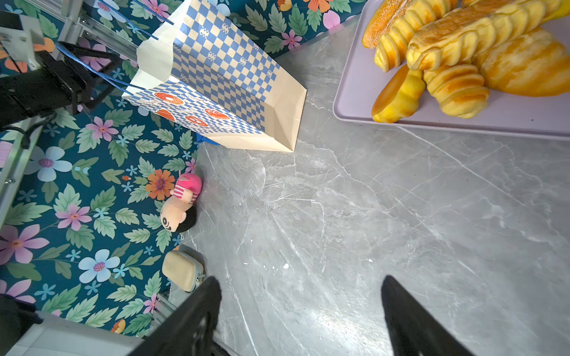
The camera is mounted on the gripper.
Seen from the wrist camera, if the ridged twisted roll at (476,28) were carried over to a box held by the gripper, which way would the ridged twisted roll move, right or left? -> left
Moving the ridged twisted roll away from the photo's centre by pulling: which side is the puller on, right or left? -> right
